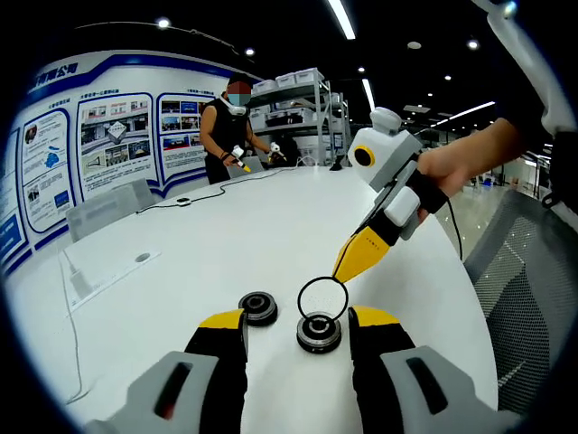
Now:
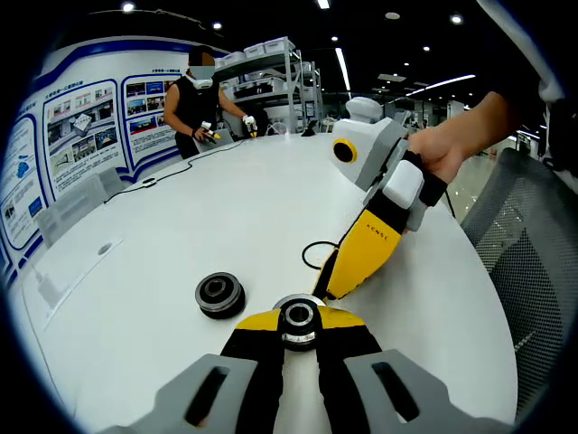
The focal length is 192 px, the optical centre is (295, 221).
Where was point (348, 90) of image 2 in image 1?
hidden
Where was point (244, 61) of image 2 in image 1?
[276, 90]
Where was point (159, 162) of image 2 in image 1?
[189, 180]
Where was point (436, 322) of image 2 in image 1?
[424, 341]
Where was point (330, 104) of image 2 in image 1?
hidden
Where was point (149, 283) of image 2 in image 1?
[192, 294]
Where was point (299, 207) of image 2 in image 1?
[324, 243]
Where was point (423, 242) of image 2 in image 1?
[424, 278]
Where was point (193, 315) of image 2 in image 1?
hidden
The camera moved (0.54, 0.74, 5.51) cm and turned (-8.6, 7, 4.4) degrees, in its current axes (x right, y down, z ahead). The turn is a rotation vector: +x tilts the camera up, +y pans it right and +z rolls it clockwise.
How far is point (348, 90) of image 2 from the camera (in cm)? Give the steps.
In image 1: hidden, so can't triangulate
Estimated depth ≈ 495.3 cm
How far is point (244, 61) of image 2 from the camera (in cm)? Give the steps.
In image 1: (276, 90)
Lens distortion: too large to triangulate
Estimated depth ≈ 162.4 cm
